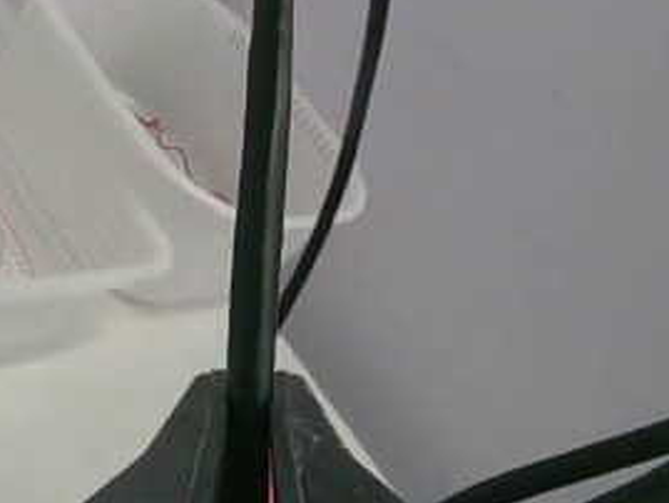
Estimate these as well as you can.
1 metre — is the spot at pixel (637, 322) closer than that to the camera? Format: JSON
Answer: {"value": true}
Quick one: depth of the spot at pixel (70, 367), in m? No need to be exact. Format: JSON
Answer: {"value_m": 0.74}
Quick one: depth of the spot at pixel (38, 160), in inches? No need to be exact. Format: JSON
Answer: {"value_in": 32}
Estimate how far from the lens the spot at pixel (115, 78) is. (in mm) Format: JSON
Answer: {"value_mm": 1054}
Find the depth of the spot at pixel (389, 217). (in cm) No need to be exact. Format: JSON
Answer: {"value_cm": 97}
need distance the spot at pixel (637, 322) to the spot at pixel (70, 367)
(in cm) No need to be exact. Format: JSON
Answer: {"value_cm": 47}
